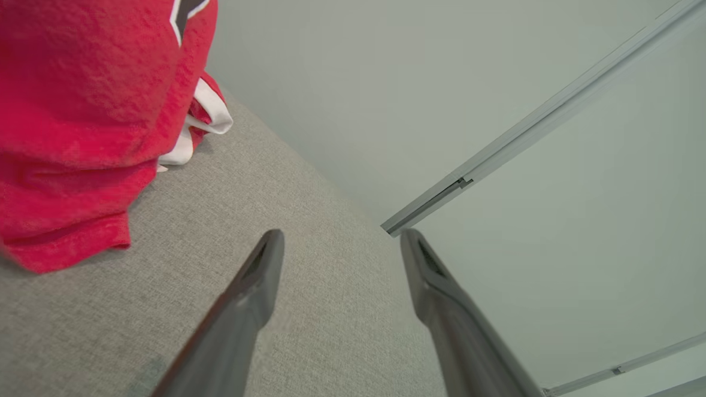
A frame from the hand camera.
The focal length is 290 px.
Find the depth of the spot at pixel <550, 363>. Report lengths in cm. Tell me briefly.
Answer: In camera coordinates, the spot at pixel <550, 363> has a depth of 106.2 cm.
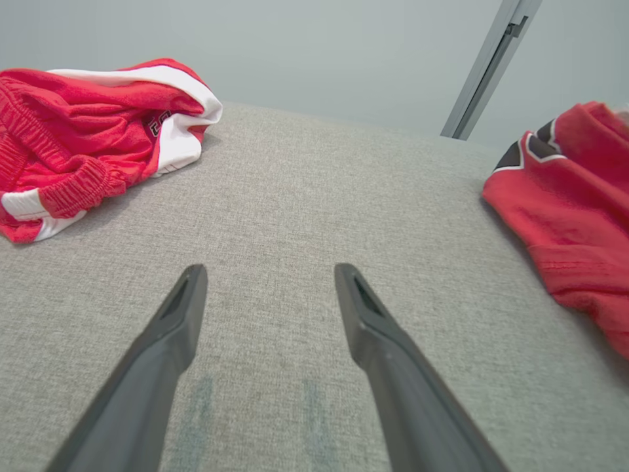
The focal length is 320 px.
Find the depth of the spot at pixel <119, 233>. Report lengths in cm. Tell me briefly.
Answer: In camera coordinates, the spot at pixel <119, 233> has a depth of 18.4 cm.
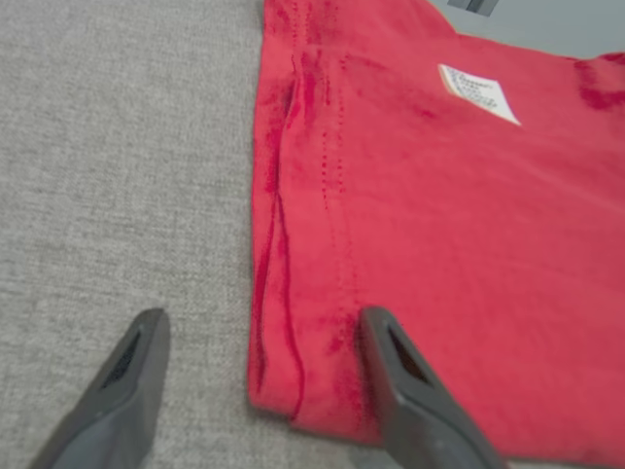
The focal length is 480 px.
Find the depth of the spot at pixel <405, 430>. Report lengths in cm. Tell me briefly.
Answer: In camera coordinates, the spot at pixel <405, 430> has a depth of 7.9 cm.
